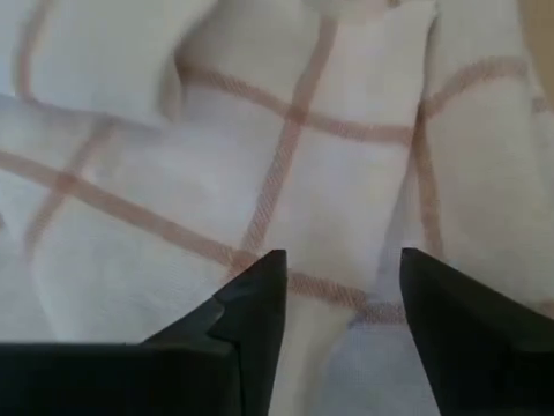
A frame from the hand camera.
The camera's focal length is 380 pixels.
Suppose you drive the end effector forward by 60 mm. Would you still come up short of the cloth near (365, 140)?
No

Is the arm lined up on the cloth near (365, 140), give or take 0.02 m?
No

